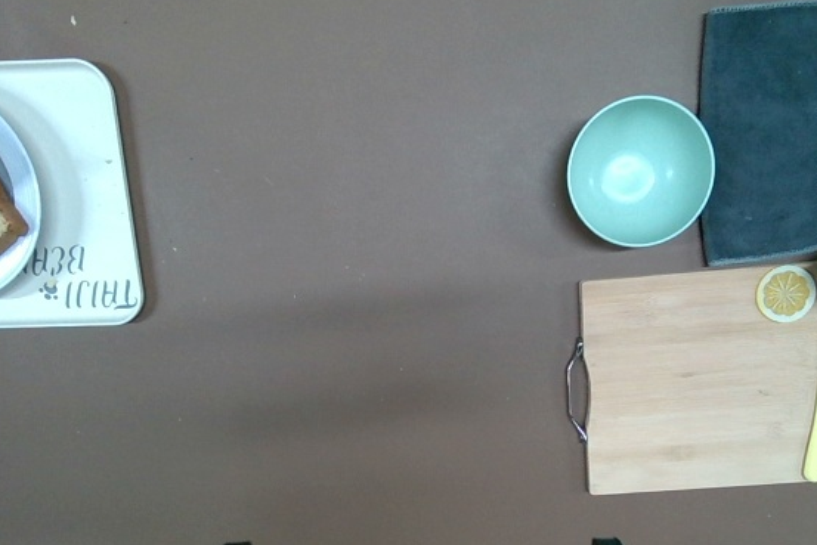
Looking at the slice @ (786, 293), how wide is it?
roughly 5.9 centimetres
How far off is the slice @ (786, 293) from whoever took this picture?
roughly 57.1 centimetres
